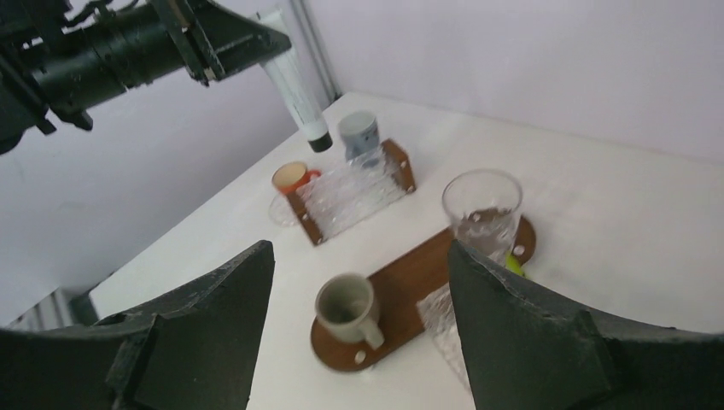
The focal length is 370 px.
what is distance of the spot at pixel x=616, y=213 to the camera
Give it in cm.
46.5 cm.
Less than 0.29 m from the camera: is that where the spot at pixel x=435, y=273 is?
No.
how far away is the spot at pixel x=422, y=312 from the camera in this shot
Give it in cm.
36.4 cm.
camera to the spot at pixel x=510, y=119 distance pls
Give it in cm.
65.5 cm.
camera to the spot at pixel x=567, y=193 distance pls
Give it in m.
0.510 m.
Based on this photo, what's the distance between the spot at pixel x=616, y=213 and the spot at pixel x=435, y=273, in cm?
24.6 cm.
